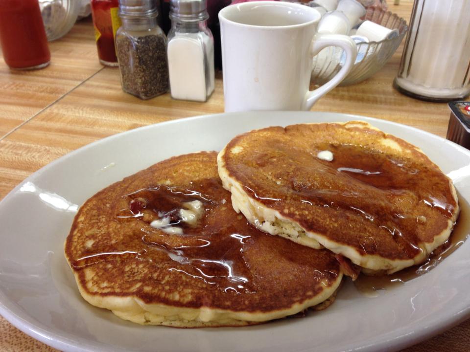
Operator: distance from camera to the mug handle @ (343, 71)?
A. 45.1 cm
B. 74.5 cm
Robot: A
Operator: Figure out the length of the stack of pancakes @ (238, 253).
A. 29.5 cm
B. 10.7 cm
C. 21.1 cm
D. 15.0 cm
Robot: C
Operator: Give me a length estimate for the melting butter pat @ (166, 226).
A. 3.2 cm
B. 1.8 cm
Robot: B
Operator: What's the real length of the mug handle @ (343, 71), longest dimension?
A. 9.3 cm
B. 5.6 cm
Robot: B
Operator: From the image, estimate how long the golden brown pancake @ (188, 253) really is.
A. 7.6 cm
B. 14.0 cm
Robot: B
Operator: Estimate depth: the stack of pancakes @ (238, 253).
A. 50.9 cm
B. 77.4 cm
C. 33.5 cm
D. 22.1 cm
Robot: C
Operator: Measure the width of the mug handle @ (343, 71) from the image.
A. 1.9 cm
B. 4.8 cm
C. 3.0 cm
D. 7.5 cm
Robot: C
